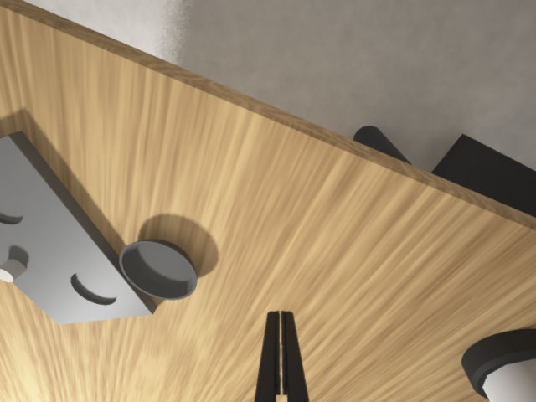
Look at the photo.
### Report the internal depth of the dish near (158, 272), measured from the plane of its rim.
10mm.

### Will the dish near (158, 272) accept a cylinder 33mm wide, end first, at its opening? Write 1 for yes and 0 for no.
1

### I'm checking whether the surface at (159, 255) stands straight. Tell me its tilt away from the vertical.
90 deg.

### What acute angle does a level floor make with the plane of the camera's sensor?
31 deg.

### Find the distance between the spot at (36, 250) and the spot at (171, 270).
125mm.

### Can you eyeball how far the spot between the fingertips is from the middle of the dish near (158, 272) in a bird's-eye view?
130mm.

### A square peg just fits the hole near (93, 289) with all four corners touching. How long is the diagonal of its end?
47mm.

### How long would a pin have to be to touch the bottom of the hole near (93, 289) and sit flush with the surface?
5mm.

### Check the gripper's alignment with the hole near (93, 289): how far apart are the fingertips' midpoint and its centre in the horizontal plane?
215mm.

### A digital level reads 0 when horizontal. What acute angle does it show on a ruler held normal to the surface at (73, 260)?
90 deg.

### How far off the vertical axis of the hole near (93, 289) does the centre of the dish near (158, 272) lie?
85mm.

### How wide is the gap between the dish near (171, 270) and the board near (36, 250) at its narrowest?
7mm.

